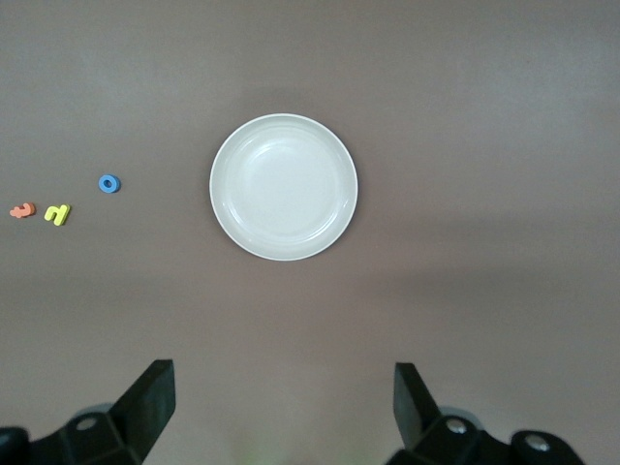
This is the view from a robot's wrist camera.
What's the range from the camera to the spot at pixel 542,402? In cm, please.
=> Close to 60.1cm.
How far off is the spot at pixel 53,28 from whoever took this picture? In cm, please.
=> Depth: 47.7cm.
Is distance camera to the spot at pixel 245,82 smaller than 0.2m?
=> Nope
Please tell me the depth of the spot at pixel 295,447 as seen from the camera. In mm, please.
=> Estimated at 626mm.
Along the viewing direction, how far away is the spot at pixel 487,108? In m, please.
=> I'd estimate 0.501m.
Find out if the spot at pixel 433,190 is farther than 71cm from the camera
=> Nope
